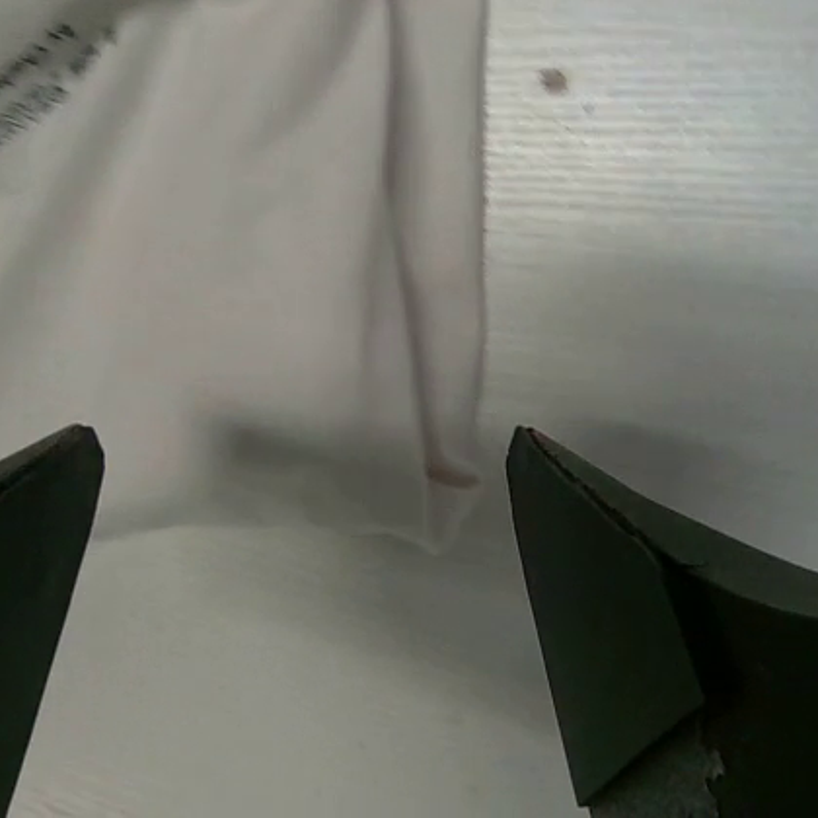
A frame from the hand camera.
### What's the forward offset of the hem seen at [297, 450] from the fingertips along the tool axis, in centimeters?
4.4 cm

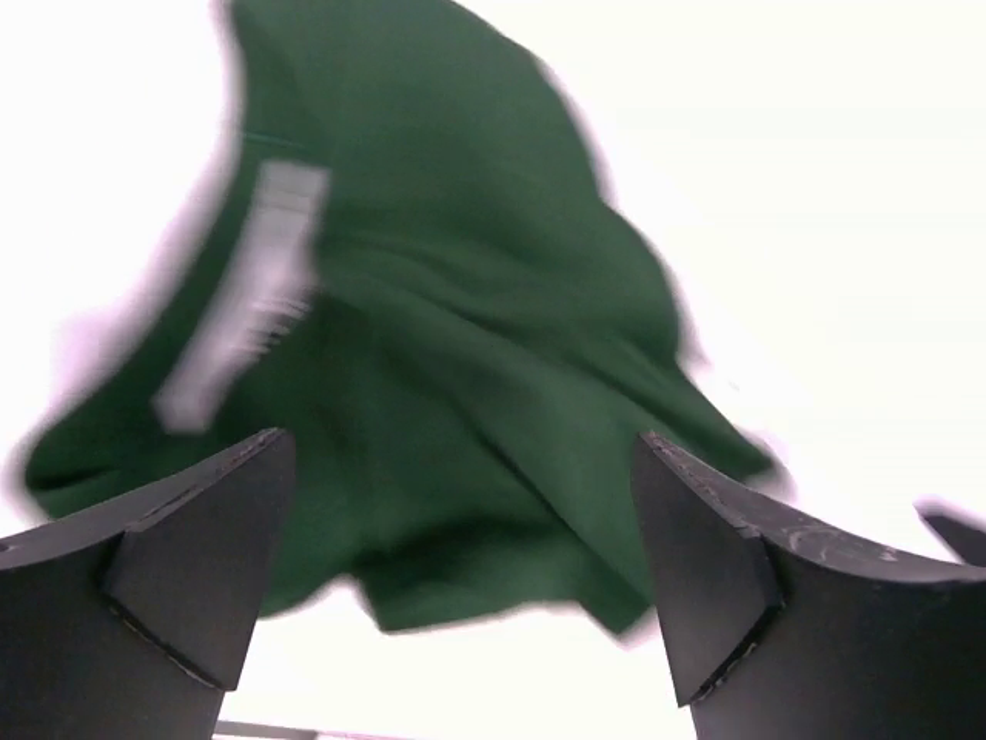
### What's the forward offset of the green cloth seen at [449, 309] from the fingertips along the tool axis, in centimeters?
8.7 cm

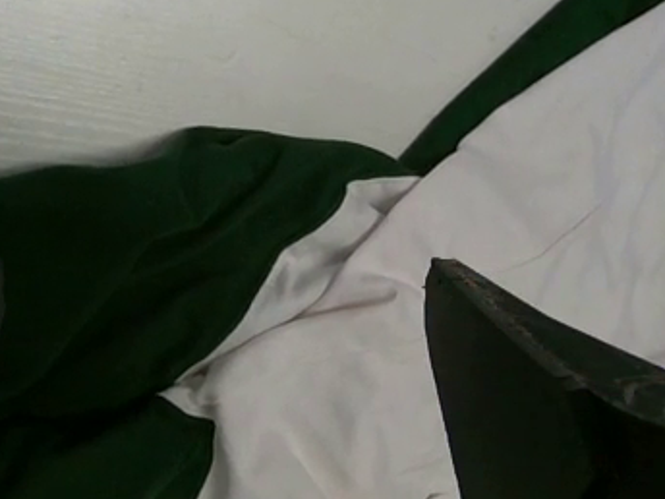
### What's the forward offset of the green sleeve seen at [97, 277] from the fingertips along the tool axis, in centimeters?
5.1 cm

